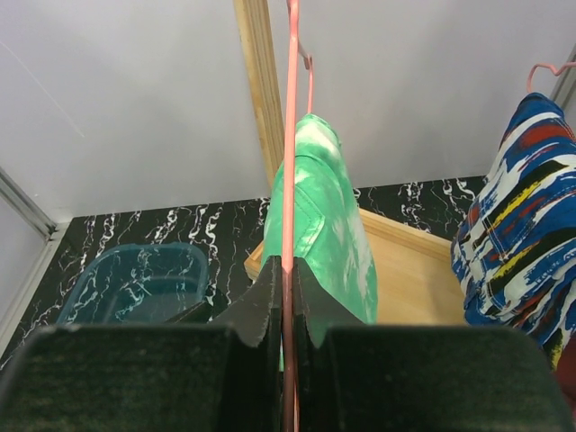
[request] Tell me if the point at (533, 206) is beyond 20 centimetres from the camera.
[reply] yes
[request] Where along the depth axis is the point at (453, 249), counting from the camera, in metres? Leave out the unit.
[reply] 0.530
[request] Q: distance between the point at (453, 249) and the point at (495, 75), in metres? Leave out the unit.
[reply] 0.373
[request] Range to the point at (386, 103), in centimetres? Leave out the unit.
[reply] 69.8
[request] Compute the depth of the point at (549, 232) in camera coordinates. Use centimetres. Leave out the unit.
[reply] 33.2
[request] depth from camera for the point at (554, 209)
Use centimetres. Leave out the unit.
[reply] 33.2
